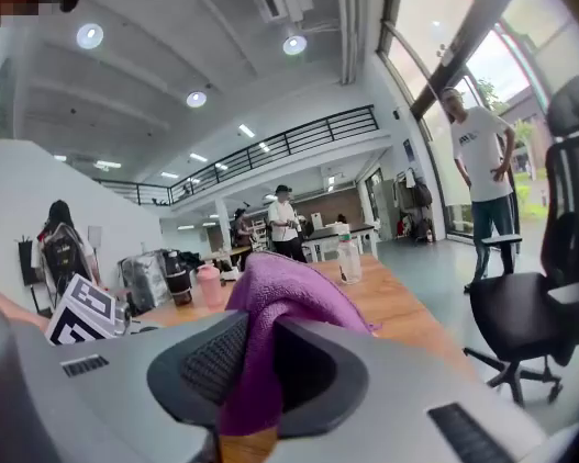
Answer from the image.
- Am I right that the spot at pixel x=203, y=201 is closer to the camera than the bunched cloth seen at x=285, y=293, or not?
Options: No | Yes
- No
- Would you say the spot at pixel x=202, y=283 or the spot at pixel x=233, y=108 is farther from the camera?
Options: the spot at pixel x=202, y=283 | the spot at pixel x=233, y=108
- the spot at pixel x=233, y=108
- How far does the spot at pixel x=135, y=104 lie from the point of view of this shot?
Options: 2.60 m | 1.66 m
- 2.60 m
- camera to the spot at pixel x=279, y=169 distance pls
Options: 2.59 m | 4.30 m | 1.56 m
- 4.30 m
- What's the depth to the spot at pixel x=168, y=96?
Options: 2.97 m | 5.66 m
- 2.97 m
